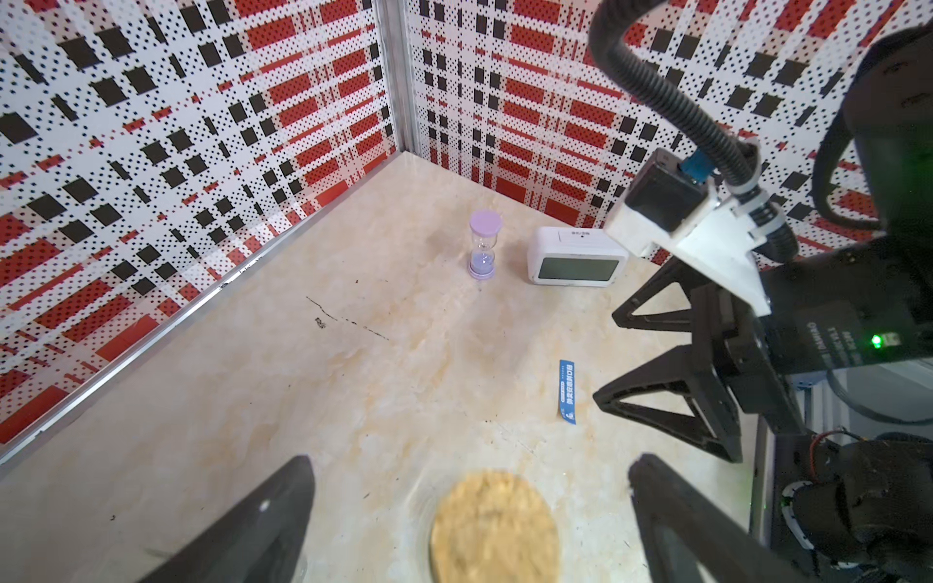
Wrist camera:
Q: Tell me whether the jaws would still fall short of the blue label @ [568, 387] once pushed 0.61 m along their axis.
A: no
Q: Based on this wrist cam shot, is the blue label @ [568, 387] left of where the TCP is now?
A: no
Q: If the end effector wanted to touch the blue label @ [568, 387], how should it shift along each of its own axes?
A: right 0.127 m, down 0.213 m, forward 0.264 m
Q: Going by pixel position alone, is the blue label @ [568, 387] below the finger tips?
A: no
